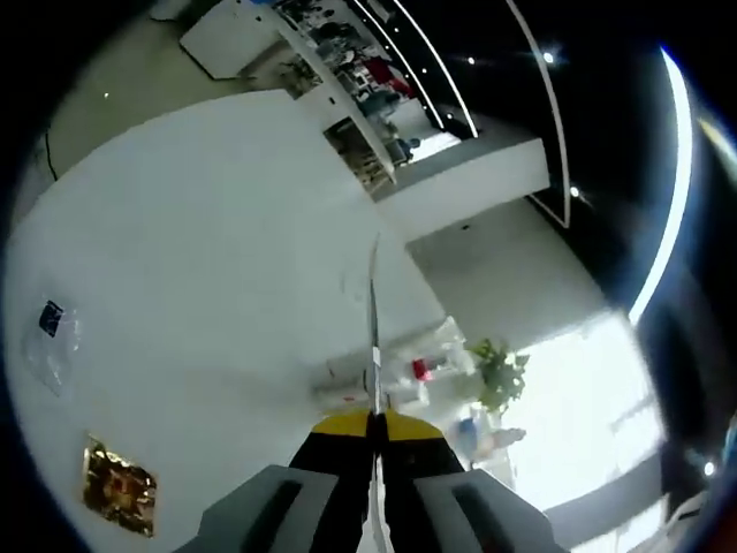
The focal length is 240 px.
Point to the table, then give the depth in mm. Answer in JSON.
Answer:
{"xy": [207, 232], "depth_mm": 214}

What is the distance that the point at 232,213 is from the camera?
255 mm

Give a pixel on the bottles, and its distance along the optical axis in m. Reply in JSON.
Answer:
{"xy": [397, 371], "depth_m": 0.245}

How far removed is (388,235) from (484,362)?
2.340 ft

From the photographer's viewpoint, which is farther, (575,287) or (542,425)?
(575,287)

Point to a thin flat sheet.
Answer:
[373,311]

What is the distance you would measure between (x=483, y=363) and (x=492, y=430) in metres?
0.319

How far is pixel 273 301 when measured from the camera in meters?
0.281

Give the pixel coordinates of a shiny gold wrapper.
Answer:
(118, 502)

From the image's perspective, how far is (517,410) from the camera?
1939 mm

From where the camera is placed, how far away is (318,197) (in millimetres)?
499

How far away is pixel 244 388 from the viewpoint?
19.9 centimetres

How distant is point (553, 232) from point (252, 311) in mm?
3534

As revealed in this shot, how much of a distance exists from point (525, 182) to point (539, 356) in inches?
76.50

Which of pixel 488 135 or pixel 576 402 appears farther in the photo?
pixel 488 135

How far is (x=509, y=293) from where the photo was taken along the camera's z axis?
8.387 ft

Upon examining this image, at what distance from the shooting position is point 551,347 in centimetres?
205.2

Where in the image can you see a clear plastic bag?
(48, 341)

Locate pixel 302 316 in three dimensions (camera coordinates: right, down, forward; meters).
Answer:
(-0.106, 0.021, 0.321)

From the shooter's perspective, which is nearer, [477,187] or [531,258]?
[477,187]

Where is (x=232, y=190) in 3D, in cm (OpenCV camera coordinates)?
(-20.1, -15.0, 26.2)

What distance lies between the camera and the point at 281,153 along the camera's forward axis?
41.0 cm
